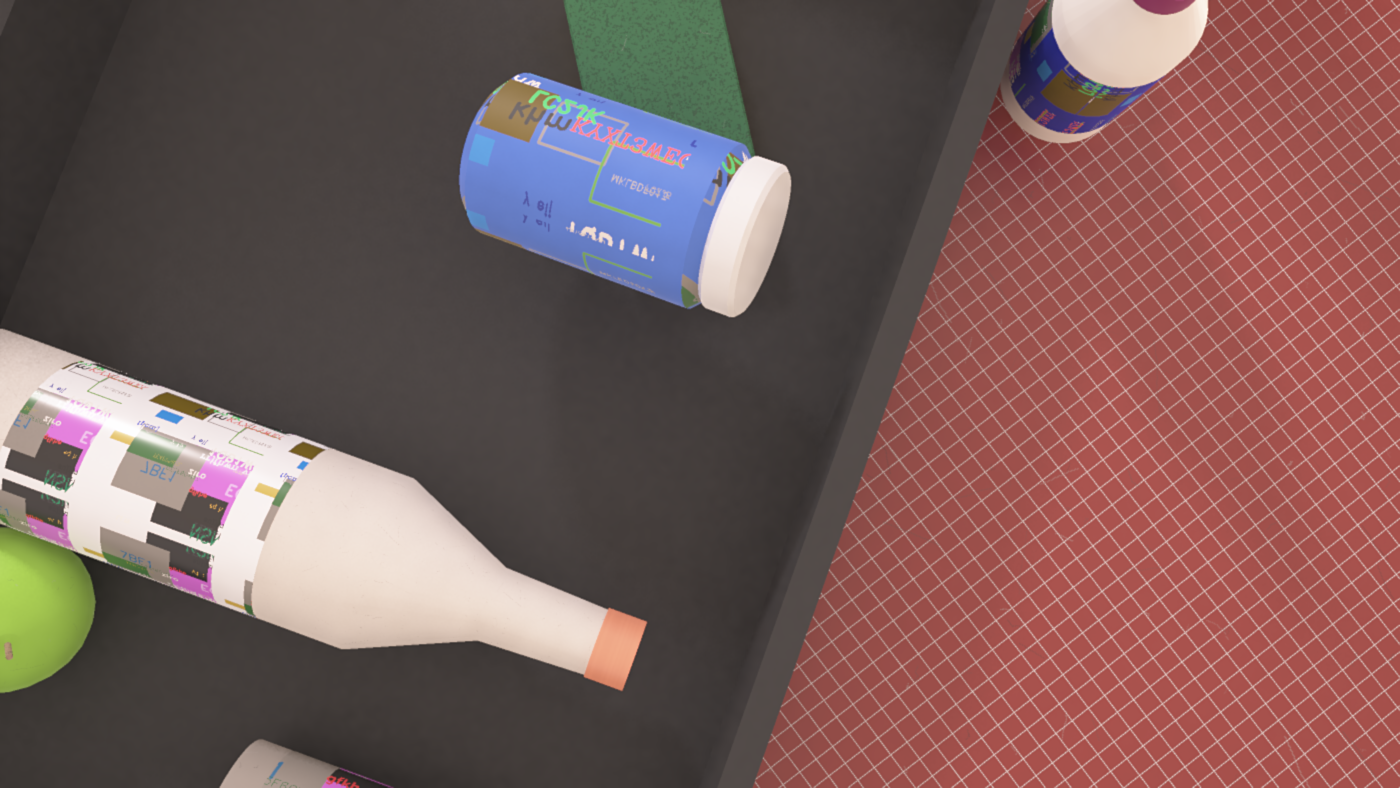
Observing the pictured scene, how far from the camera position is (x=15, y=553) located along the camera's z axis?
46.9cm

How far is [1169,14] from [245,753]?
466mm

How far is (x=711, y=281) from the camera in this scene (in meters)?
0.430

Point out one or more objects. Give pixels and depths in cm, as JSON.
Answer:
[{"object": "bottle", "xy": [267, 521], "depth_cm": 44.7}]

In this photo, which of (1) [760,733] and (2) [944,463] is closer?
(1) [760,733]

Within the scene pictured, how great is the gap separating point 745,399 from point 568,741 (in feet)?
0.572

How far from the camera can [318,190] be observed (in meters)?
0.532

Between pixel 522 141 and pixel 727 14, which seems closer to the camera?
pixel 522 141

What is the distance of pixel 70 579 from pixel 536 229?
0.816ft

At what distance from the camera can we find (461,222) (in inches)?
20.92

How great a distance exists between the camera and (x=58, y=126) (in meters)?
0.518

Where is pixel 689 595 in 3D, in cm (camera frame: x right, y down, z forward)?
(-0.5, 9.2, 52.0)

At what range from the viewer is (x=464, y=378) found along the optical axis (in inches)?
20.73

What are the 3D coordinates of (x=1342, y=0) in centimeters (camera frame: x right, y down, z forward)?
(30.5, -18.7, 54.3)

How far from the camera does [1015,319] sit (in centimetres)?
53.2

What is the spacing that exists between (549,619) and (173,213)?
0.262m

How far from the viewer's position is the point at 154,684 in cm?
51.7

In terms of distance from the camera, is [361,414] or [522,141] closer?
[522,141]
